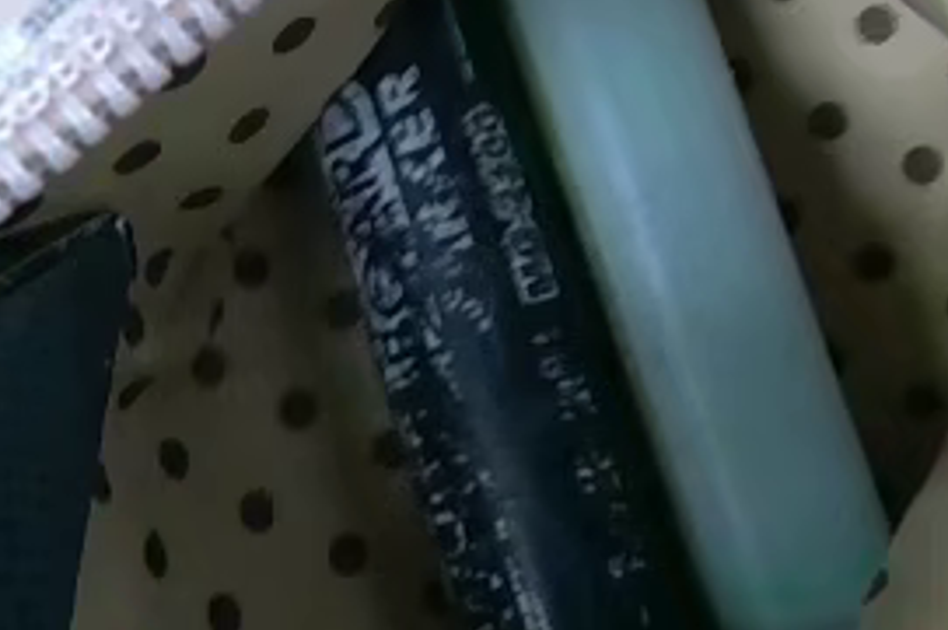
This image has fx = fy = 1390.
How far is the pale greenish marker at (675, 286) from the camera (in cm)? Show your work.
Actual span ~ 1.6 cm
Edges: (605, 311), (787, 248)
Span in pixels = sqrt((787 - 605)**2 + (311 - 248)**2) = 193 px
Depth = focal length * actual span / span in pixels = 1390 * 1.6 / 193 = 11.5 cm
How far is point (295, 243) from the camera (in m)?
0.122
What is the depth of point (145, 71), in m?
0.063
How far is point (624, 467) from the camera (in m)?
0.111
